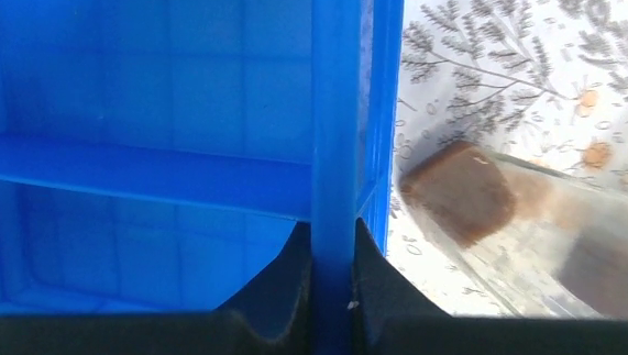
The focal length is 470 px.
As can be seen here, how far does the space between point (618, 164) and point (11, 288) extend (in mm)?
362

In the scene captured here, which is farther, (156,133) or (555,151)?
(555,151)

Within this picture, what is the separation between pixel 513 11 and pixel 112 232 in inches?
9.83

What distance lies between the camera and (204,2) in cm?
18.7

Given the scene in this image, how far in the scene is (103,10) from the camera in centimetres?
19.9

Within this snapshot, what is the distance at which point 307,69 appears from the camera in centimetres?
18.2

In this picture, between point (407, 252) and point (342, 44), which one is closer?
point (342, 44)

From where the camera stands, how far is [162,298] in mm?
229

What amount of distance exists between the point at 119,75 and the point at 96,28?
0.071 feet

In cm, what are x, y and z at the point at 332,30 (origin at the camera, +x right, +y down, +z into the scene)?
(0.4, -2.9, 9.2)

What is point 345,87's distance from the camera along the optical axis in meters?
0.09

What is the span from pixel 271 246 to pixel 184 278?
1.89 inches

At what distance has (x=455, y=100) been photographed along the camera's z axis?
0.28 metres

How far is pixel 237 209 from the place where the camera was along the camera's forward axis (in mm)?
148

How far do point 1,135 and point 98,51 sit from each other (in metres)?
0.07

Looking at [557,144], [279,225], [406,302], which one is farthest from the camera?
[557,144]

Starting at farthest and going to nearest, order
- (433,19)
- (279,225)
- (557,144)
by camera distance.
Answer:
(557,144)
(433,19)
(279,225)

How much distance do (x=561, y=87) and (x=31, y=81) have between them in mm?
290

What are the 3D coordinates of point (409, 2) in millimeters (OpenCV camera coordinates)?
(54, -99, 261)

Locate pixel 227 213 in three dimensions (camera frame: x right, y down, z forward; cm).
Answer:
(-3.7, 1.6, 20.8)

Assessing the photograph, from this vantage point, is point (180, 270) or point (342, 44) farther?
point (180, 270)

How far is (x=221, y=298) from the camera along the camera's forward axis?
220 mm

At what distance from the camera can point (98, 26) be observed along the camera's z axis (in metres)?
0.20
